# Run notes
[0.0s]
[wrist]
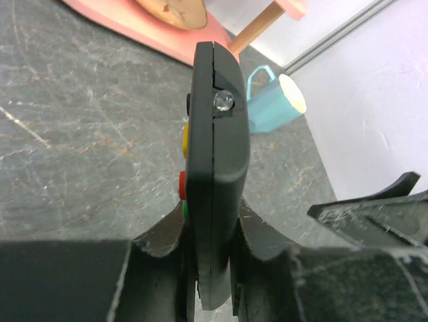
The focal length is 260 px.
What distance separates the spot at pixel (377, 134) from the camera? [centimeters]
The z-distance from the camera to the spot at pixel (377, 134) is 71.2 centimetres.
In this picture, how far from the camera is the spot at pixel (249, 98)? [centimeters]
The camera's distance to the spot at pixel (249, 98) comes out to 52.0 centimetres.
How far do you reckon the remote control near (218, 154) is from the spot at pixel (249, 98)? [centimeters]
The distance separating the remote control near (218, 154) and the spot at pixel (249, 98) is roughly 48.4 centimetres.
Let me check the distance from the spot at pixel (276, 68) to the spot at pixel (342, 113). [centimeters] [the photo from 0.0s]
The distance separating the spot at pixel (276, 68) and the spot at pixel (342, 113) is roughly 24.9 centimetres.
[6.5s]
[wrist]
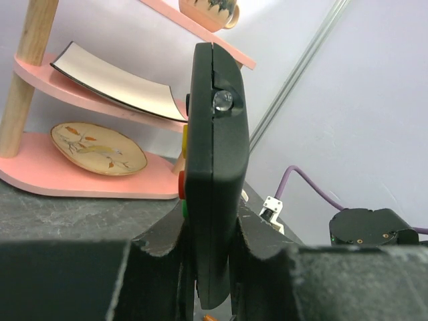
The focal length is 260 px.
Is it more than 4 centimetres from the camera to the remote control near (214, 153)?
Yes
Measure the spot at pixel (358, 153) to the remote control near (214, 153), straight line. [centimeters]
The actual distance between the spot at pixel (358, 153) and the remote control near (214, 153) is close to 81.8 centimetres.
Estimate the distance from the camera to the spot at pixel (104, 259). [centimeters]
Judging by eye, the spot at pixel (104, 259) is 3.3 centimetres from the camera.
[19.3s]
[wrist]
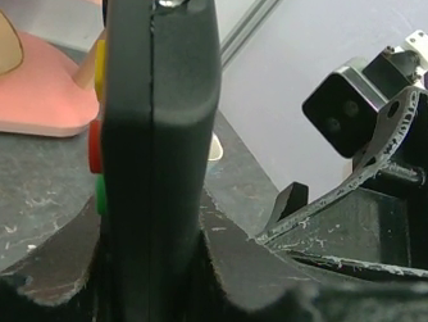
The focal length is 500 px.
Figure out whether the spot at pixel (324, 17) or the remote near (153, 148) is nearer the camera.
Of the two, the remote near (153, 148) and the spot at pixel (324, 17), the one nearest the camera is the remote near (153, 148).
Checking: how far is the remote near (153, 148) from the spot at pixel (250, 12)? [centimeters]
Going straight from the remote near (153, 148) to the spot at pixel (250, 12) covers 92.9 centimetres.
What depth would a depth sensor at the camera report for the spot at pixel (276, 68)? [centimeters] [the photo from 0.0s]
The range from the camera to the spot at pixel (276, 68) is 83.7 centimetres.
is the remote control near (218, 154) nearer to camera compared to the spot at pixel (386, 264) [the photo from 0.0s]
No
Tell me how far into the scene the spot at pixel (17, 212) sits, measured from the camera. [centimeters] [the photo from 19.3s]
The spot at pixel (17, 212) appears at a camera distance of 45.2 centimetres.
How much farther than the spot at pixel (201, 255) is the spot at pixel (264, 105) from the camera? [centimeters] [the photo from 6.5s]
The depth of the spot at pixel (264, 105) exceeds that of the spot at pixel (201, 255) by 88.0 centimetres.
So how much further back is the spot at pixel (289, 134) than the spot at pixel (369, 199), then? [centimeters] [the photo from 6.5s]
How much farther the spot at pixel (289, 134) is than the spot at pixel (369, 199) from the camera: 20.6 centimetres.
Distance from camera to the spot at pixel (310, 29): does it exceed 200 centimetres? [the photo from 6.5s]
No
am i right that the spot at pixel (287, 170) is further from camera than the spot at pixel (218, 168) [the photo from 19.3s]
Yes
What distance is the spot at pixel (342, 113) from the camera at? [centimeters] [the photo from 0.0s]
Looking through the camera, the spot at pixel (342, 113) is about 78.5 centimetres away.
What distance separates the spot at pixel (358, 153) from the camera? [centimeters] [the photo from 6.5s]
The camera depth at the spot at pixel (358, 153) is 76.3 centimetres.
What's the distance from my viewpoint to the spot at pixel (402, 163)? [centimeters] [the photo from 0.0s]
The distance from the camera to the spot at pixel (402, 163) is 66.6 centimetres.
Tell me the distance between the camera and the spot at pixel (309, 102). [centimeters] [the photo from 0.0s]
The spot at pixel (309, 102) has a depth from the camera of 86.2 centimetres.
